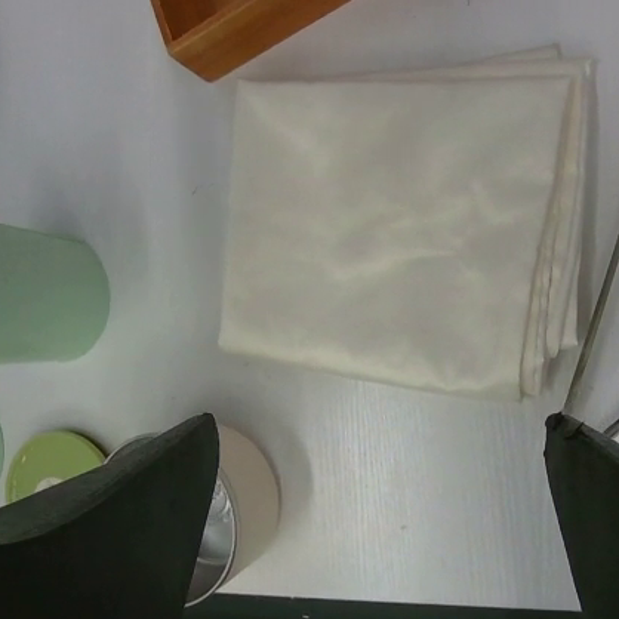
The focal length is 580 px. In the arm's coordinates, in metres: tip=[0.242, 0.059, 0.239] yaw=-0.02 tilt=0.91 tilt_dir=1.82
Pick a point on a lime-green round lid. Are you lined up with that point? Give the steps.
Lime-green round lid: at (52, 458)
Spot straight below the gripper: (493, 379)
Gap right in the image ≈ -0.358 m
Gap up in the image ≈ -0.074 m
Image right, in the arm's axes = (cos(yaw), sin(yaw)) = (cos(-0.02), sin(-0.02)) = (1.000, -0.020)
Image up, in the arm's axes = (-sin(yaw), cos(yaw)) = (0.020, 1.000)
Move = gap right · image right + gap up · image up = -0.358 · (1.000, -0.020) + (-0.074) · (0.020, 1.000) = (-0.359, -0.067) m
New position = tip + move = (0.242, 0.059) + (-0.359, -0.067) = (-0.117, -0.008) m
Distance to move = √((-0.359)² + (-0.067)²) = 0.365 m
Lined up (within 0.02 m)? 0.365 ≥ 0.02, so no
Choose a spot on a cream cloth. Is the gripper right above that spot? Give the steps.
Cream cloth: at (405, 251)
Spot straight below the gripper: (493, 379)
Gap right in the image ≈ -0.057 m
Gap up in the image ≈ 0.079 m
Image right, in the arm's axes = (cos(yaw), sin(yaw)) = (cos(-0.02), sin(-0.02)) = (1.000, -0.020)
Image up, in the arm's axes = (-sin(yaw), cos(yaw)) = (0.020, 1.000)
Move = gap right · image right + gap up · image up = -0.057 · (1.000, -0.020) + 0.079 · (0.020, 1.000) = (-0.055, 0.080) m
New position = tip + move = (0.242, 0.059) + (-0.055, 0.080) = (0.187, 0.139) m
Distance to move = √((-0.055)² + 0.080²) = 0.097 m
Lined up (within 0.02 m)? 0.097 ≥ 0.02, so no
